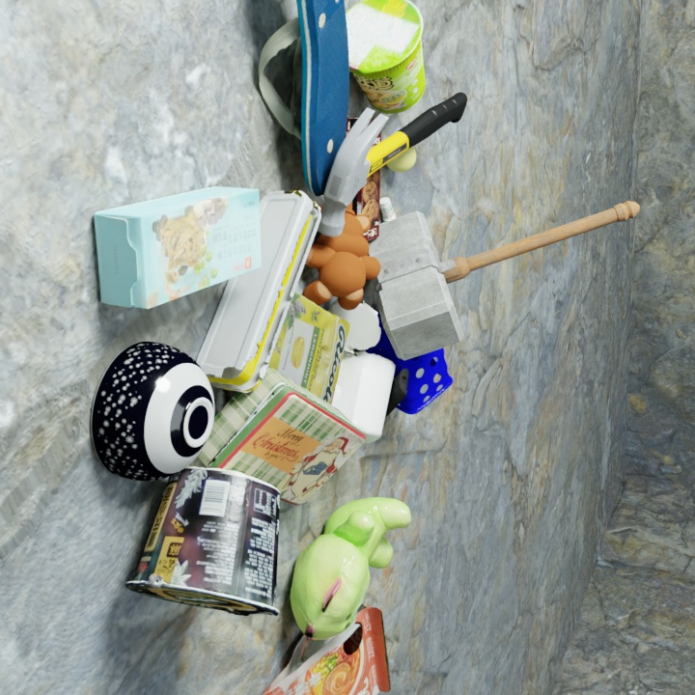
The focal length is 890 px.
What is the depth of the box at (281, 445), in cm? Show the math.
Edge pixels: (222, 408), (333, 475)
Actual size ~ 13.3 cm
Apparent size = sqrt((333 - 222)**2 + (475 - 408)**2) = 130 px
Depth = focal length * actual size / apparent size = 890 * 13.3 / 130 = 91.1 cm
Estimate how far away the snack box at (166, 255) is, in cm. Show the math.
Edge pixels: (97, 264), (261, 228)
Actual size ~ 14.3 cm
Apparent size = sqrt((261 - 97)**2 + (264 - 228)**2) = 168 px
Depth = focal length * actual size / apparent size = 890 * 14.3 / 168 = 75.8 cm
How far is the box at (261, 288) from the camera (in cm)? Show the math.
Edge pixels: (300, 191), (221, 388)
Actual size ~ 20.6 cm
Apparent size = sqrt((300 - 221)**2 + (388 - 191)**2) = 212 px
Depth = focal length * actual size / apparent size = 890 * 20.6 / 212 = 86.5 cm
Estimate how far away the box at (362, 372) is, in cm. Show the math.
Edge pixels: (363, 302), (366, 442)
Actual size ~ 16.7 cm
Apparent size = sqrt((366 - 363)**2 + (442 - 302)**2) = 140 px
Depth = focal length * actual size / apparent size = 890 * 16.7 / 140 = 106.2 cm
